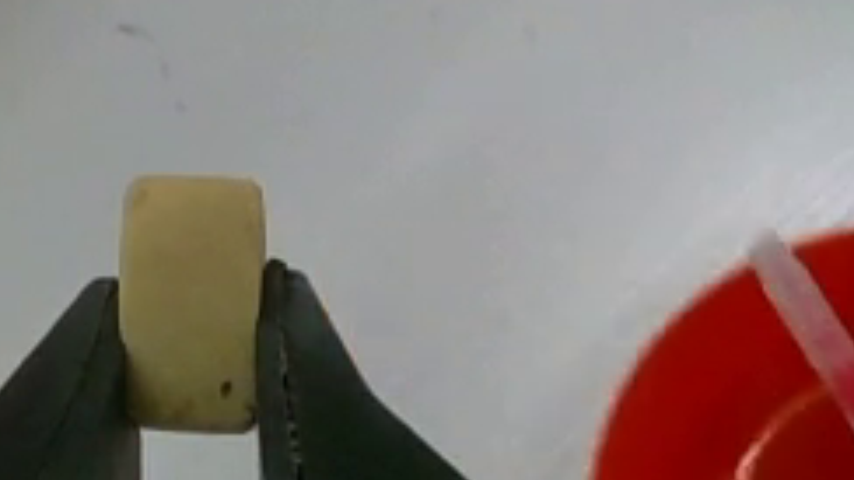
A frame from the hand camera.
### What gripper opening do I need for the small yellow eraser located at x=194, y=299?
1.2 centimetres

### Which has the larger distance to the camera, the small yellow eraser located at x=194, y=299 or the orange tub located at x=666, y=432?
The orange tub

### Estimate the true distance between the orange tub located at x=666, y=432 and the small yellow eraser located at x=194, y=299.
26.5 centimetres

